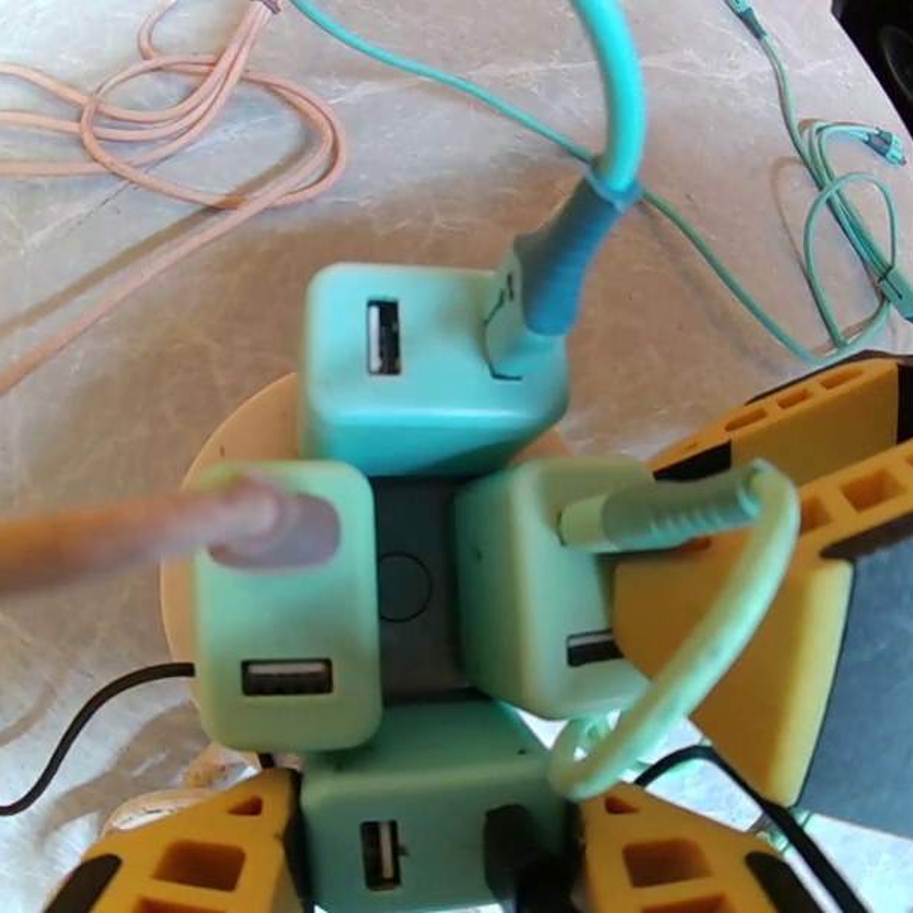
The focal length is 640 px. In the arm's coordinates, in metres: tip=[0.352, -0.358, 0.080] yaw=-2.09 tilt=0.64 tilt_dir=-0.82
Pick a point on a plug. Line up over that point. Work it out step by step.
Plug: pixel (395, 790)
Where the gripper would land: (438, 791)
Gap right in the picture ≈ -0.009 m
Gap up in the picture ≈ 0.005 m
Picture right, in the arm's axes = (cos(yaw), sin(yaw)) = (cos(-2.09), sin(-2.09)) = (-0.496, -0.868)
Picture up, in the arm's axes = (-sin(yaw), cos(yaw)) = (0.868, -0.496)
Move = gap right × picture right + gap up × picture up = -0.009 × (-0.496, -0.868) + 0.005 × (0.868, -0.496) = (0.009, 0.005) m
Goal = tip + move = (0.352, -0.358) + (0.009, 0.005) = (0.361, -0.353) m
Distance to move = √(0.009² + 0.005²) = 0.010 m
Lined up before moving (within 0.02 m)? 0.010 < 0.02, so yes
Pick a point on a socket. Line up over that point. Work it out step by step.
Socket: pixel (400, 580)
Where the gripper would land: (438, 791)
Gap right in the picture ≈ -0.002 m
Gap up in the picture ≈ 0.033 m
Picture right, in the arm's axes = (cos(yaw), sin(yaw)) = (cos(-2.09), sin(-2.09)) = (-0.496, -0.868)
Picture up, in the arm's axes = (-sin(yaw), cos(yaw)) = (0.868, -0.496)
Move = gap right × picture right + gap up × picture up = -0.002 × (-0.496, -0.868) + 0.033 × (0.868, -0.496) = (0.030, -0.015) m
Goal = tip + move = (0.352, -0.358) + (0.030, -0.015) = (0.382, -0.373) m
Distance to move = √(0.030² + (-0.015)²) = 0.034 m
Lined up before moving (within 0.02 m)? 0.034 ≥ 0.02, so no
